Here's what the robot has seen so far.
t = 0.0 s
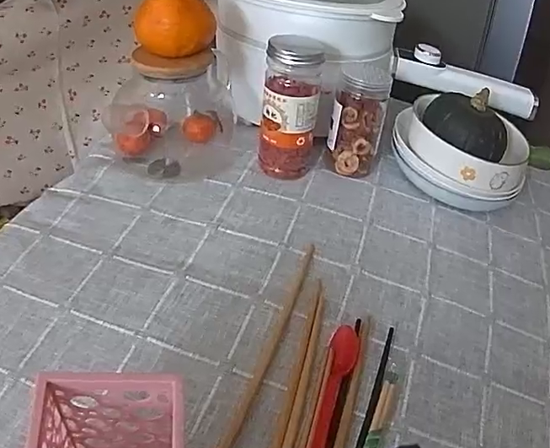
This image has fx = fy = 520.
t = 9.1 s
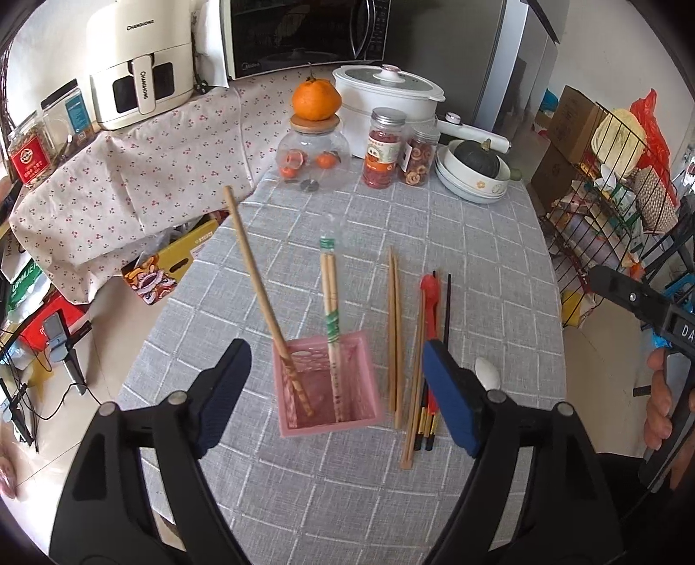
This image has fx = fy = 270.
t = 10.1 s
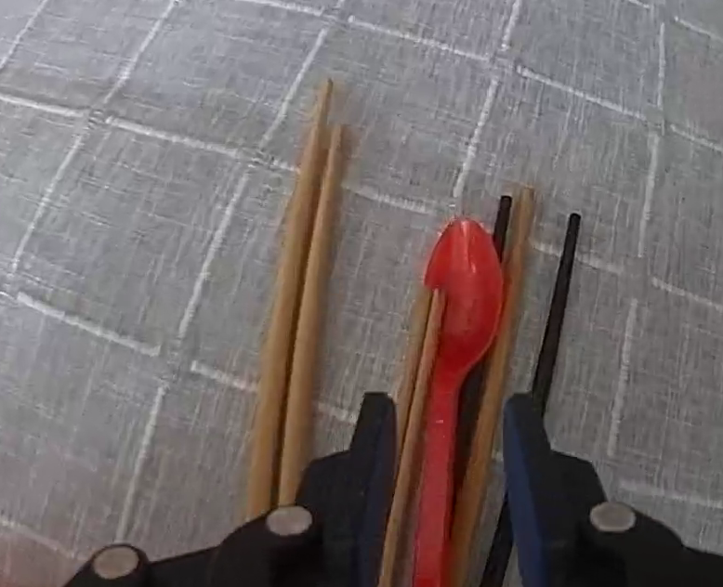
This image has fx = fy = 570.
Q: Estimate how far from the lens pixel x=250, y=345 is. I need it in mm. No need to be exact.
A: 174 mm
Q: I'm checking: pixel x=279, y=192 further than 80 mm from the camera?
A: yep
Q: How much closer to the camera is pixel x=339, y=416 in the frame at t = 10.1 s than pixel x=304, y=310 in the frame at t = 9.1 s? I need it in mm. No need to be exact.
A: 162 mm
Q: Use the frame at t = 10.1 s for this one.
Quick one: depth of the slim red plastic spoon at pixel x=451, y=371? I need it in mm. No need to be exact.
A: 167 mm
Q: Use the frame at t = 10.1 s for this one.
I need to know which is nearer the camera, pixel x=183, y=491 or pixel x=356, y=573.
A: pixel x=356, y=573
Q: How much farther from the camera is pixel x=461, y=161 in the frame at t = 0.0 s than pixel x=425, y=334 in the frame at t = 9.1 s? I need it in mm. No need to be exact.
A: 208 mm
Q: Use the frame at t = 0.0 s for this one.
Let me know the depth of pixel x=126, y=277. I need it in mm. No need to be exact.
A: 427 mm
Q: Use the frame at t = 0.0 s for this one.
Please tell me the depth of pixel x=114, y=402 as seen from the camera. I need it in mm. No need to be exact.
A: 254 mm
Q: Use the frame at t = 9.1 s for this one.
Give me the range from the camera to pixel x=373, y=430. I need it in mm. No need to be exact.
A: 253 mm
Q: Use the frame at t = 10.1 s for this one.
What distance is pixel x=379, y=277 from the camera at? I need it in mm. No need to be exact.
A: 182 mm
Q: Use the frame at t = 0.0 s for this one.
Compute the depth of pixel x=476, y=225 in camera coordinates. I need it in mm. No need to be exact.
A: 557 mm
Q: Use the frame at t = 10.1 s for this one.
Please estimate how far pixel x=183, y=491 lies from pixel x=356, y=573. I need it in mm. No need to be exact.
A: 103 mm
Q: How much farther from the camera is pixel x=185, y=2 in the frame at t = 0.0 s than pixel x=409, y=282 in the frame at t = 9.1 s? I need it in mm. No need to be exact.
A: 91 mm
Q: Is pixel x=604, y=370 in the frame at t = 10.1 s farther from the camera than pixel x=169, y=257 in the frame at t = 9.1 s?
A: nope
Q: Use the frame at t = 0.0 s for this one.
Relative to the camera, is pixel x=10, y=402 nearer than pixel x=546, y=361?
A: yep
